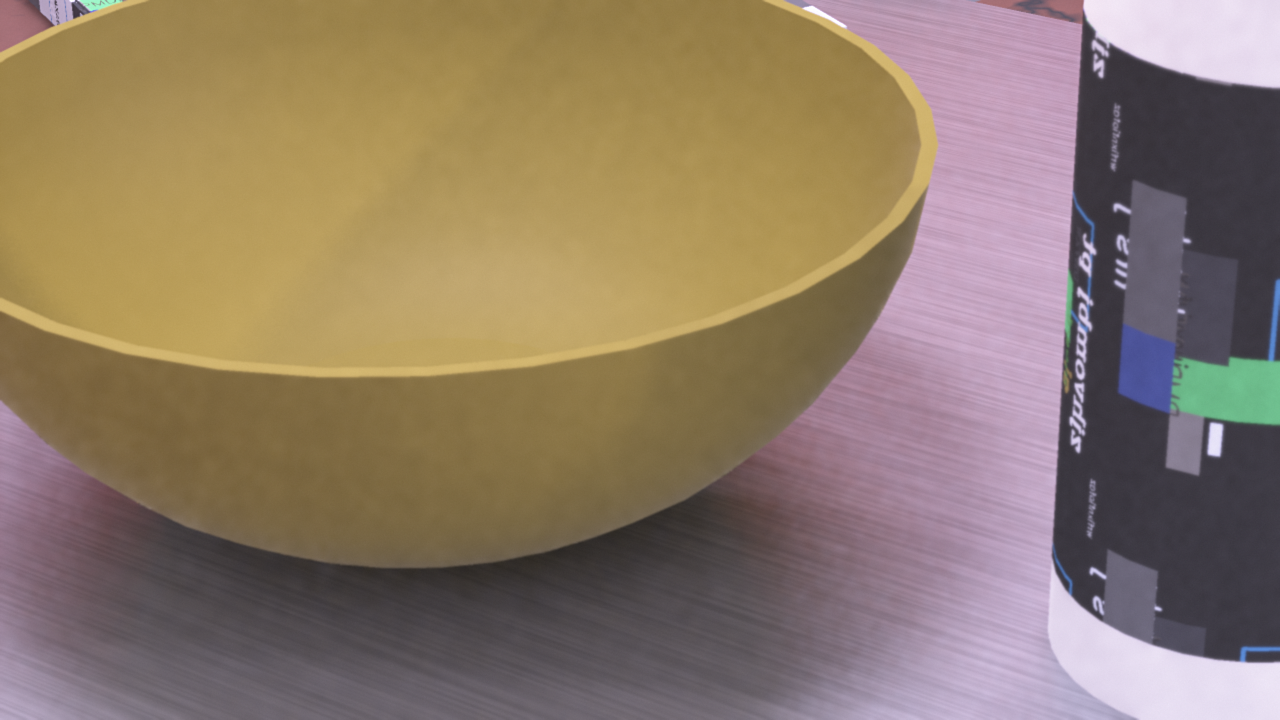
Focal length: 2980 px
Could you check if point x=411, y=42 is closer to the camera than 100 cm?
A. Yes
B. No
A.
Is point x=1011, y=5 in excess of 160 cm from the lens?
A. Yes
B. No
B.
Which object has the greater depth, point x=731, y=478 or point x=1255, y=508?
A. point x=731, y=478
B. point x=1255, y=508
A.
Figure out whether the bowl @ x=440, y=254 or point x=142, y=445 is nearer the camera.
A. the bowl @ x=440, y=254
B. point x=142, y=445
B.
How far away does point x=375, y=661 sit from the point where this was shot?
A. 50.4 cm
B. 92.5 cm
A.
